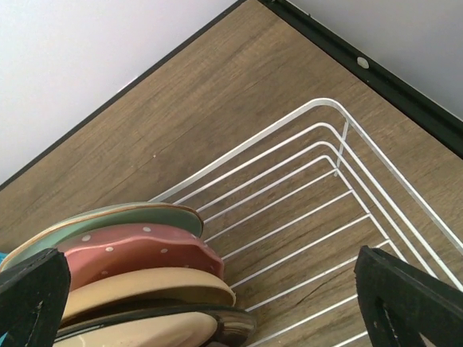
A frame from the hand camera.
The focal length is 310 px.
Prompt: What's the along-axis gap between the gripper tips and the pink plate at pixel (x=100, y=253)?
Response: Approximately 107 millimetres

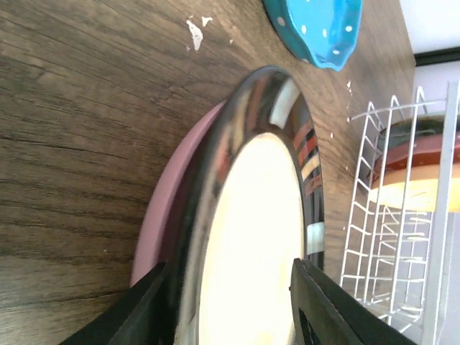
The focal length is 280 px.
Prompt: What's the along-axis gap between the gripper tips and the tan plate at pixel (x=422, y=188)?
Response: Approximately 254 millimetres

